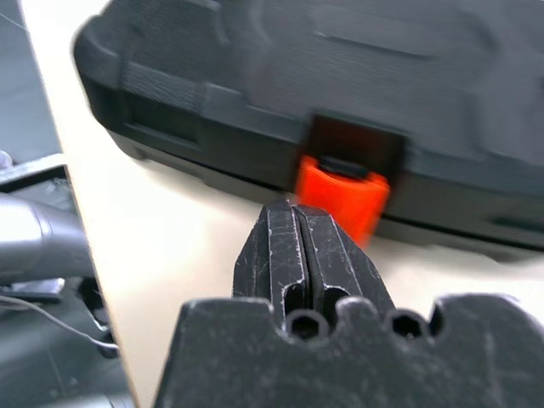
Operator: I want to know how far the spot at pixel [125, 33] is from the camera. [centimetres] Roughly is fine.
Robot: 13 centimetres
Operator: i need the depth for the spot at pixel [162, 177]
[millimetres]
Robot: 185 millimetres
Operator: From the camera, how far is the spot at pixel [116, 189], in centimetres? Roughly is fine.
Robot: 18 centimetres
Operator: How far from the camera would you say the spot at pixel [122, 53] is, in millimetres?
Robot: 129 millimetres
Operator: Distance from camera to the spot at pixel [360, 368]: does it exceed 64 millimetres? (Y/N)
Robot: N
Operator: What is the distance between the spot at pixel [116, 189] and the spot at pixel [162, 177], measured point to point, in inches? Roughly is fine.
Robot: 1 inch
